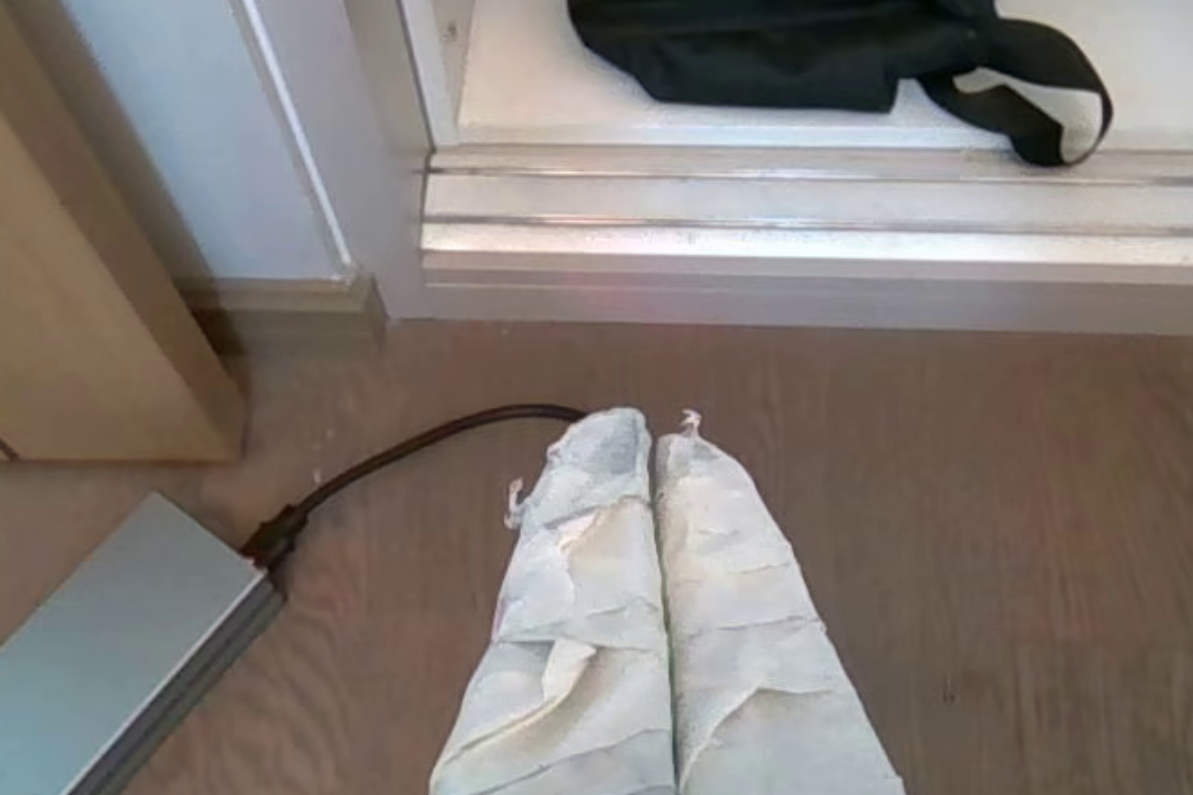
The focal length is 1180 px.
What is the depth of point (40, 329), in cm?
65.8
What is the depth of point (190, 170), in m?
0.702
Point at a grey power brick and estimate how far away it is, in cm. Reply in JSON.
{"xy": [100, 682], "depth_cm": 71.1}
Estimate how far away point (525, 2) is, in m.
0.896
